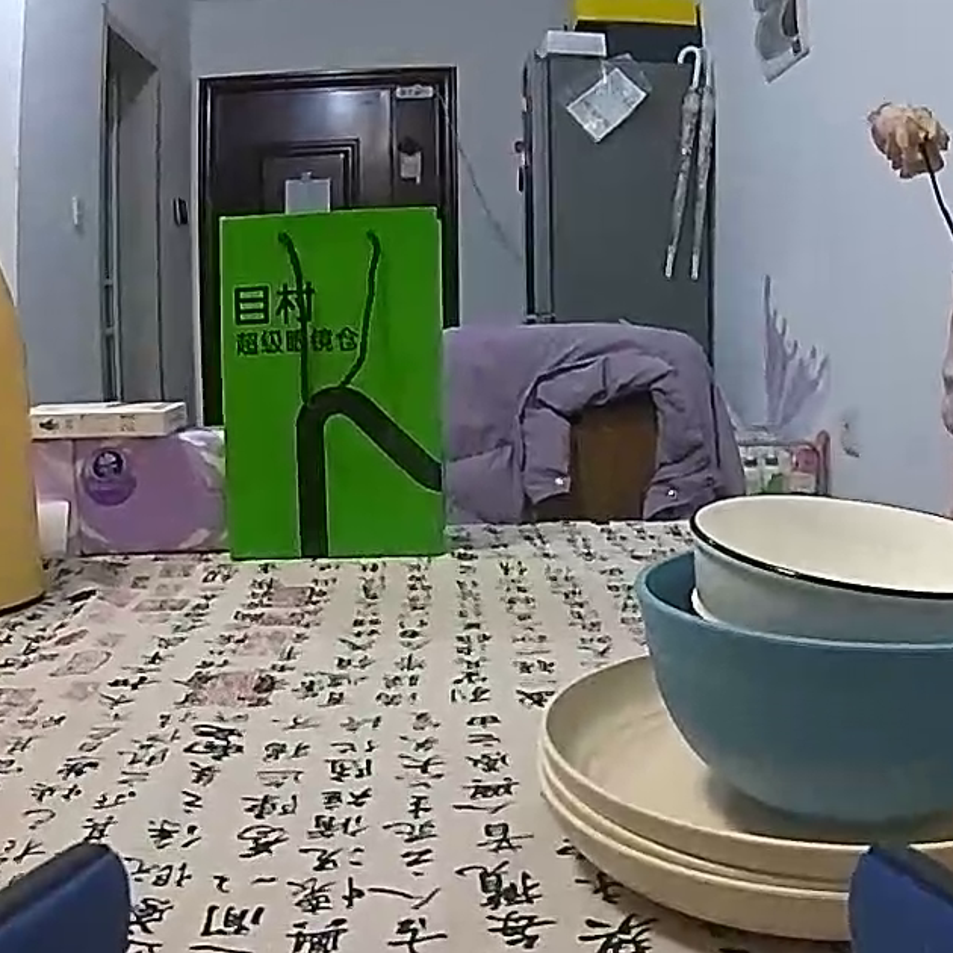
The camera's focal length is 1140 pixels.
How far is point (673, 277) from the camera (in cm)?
348.4
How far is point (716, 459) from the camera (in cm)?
159.4
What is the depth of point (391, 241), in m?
0.87
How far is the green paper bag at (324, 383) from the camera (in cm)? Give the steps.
Actual size ≈ 17.6 cm
Opposite edges: (223, 386), (441, 381)
Apparent size = √((441 - 223)² + (386 - 381)²) = 218 px
Distance = focal length · actual size / apparent size = 1140 · 17.6 / 218 = 92.0 cm
